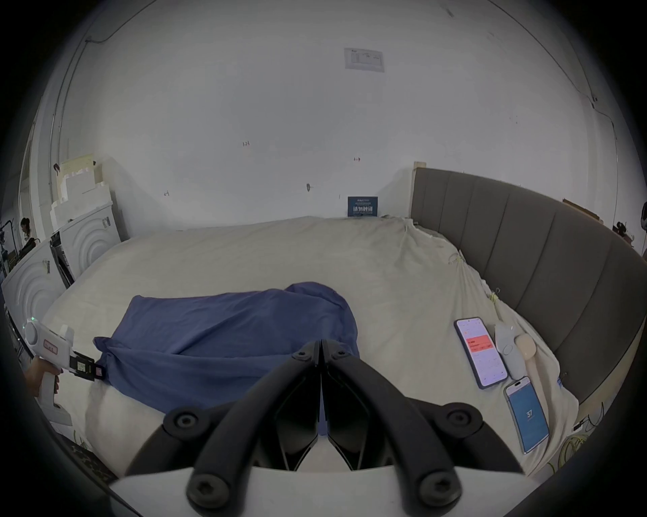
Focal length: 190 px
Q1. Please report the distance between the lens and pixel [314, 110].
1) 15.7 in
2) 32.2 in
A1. 2

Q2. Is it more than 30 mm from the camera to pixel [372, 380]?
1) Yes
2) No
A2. 1

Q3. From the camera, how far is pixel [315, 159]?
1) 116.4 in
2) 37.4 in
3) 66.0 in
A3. 2

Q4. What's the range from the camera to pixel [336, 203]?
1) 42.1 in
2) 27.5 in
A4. 1

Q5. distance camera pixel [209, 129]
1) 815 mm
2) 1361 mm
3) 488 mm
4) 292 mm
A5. 1

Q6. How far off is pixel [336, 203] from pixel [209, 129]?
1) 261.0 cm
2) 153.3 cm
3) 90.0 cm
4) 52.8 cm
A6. 3

